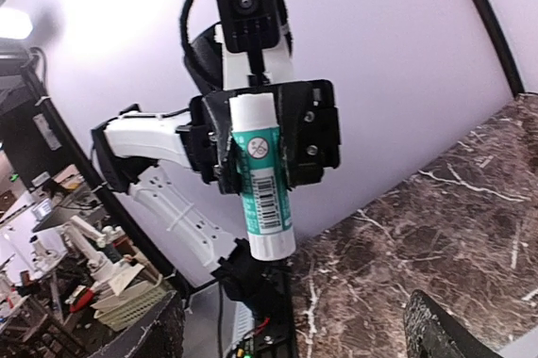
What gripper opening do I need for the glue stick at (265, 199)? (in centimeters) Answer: 2.0cm
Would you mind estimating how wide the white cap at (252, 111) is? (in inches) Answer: 0.8in
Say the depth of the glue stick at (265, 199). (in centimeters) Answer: 15.0cm
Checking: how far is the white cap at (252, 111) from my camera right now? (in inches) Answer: 5.8in
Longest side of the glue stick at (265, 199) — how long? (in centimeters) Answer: 8.1cm
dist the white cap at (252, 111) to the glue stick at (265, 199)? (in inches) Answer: 1.6in
